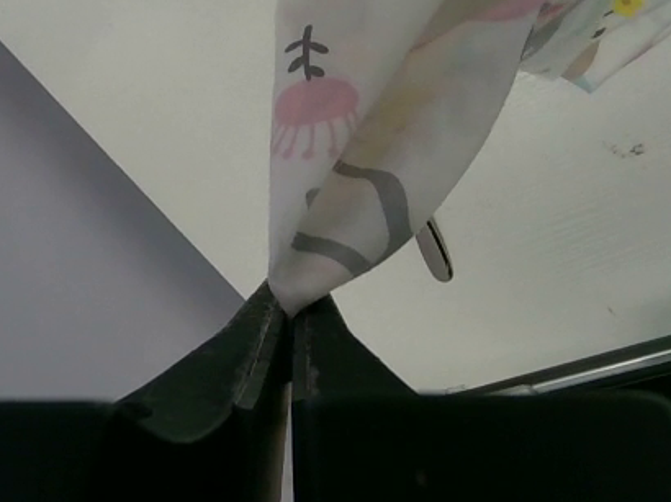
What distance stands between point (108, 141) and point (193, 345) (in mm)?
161

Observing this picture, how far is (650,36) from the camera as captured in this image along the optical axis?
29.9cm

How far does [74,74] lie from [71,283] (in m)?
0.135

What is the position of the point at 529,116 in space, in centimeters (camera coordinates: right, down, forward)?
(10.4, -7.2, 34.2)

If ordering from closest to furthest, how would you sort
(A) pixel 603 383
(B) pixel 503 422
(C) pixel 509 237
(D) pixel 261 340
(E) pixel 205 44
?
(B) pixel 503 422 < (D) pixel 261 340 < (E) pixel 205 44 < (C) pixel 509 237 < (A) pixel 603 383

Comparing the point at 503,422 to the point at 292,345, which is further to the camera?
the point at 292,345

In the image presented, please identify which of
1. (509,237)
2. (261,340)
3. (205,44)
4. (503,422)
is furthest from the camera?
(509,237)

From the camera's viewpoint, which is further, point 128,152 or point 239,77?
point 128,152

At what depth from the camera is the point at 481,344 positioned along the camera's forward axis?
45.8 cm

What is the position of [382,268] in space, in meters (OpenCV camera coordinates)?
(0.031, 0.012, 0.434)

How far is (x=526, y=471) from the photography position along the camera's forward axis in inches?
1.28

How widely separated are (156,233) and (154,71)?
13.1 centimetres

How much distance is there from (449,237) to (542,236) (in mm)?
56

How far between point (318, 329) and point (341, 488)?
0.076 m

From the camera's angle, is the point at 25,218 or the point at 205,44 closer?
the point at 205,44

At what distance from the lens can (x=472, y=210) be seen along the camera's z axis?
1.273 feet

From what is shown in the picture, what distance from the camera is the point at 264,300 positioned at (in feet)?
0.409

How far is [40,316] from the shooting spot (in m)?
0.393

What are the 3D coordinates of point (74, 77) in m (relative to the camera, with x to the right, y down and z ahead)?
(-0.165, -0.110, 0.393)

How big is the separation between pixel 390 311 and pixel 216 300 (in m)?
0.134

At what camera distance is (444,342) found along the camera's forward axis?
18.32 inches

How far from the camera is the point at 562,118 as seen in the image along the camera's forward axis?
33.8 cm

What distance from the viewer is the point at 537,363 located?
45.8 cm
